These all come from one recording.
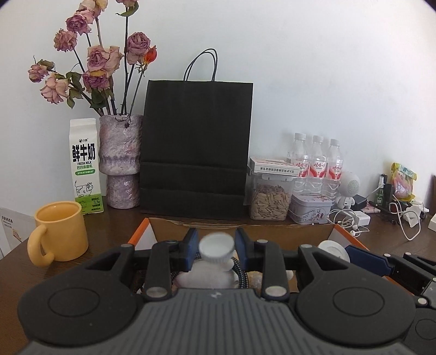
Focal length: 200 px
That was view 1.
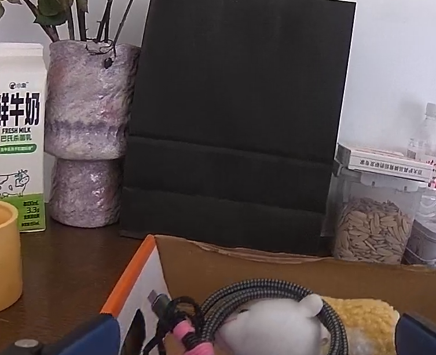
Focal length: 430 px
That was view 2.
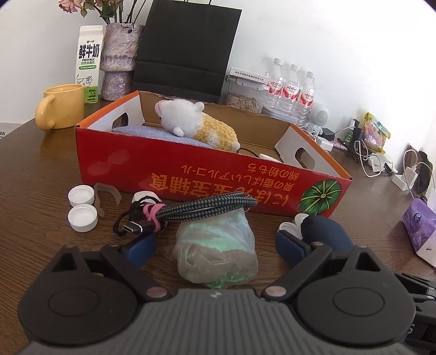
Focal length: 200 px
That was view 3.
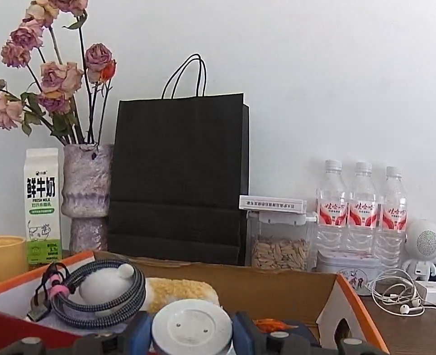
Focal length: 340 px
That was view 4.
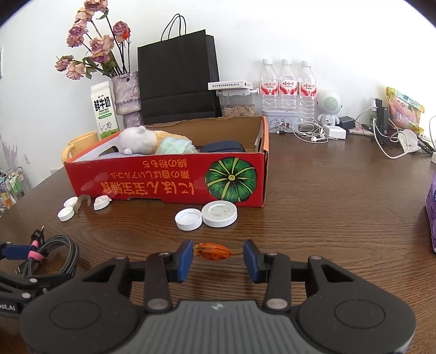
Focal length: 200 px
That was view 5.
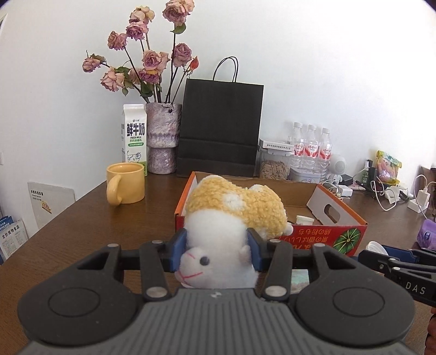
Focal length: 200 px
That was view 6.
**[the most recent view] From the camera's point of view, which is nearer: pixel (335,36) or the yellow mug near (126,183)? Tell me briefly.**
Pretty sure it's the yellow mug near (126,183).

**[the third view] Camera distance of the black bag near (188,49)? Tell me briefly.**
Estimated at 45.7 cm.

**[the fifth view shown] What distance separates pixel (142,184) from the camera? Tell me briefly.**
About 25.7 cm.

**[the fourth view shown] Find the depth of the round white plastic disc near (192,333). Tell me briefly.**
I'd estimate 12.5 cm.

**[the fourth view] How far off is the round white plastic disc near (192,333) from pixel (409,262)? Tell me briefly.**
About 60.5 cm, straight-line.

